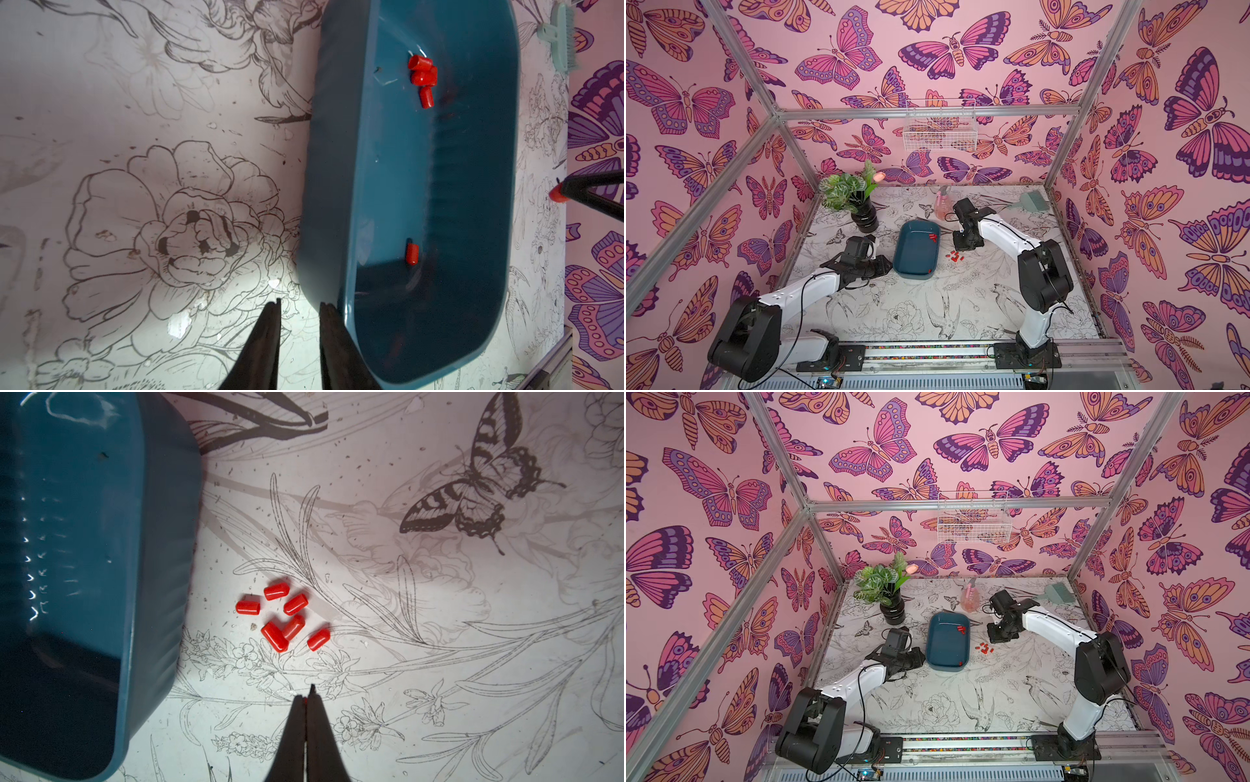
fingertip-to-single sleeve at <412, 253> distance (mm):
145
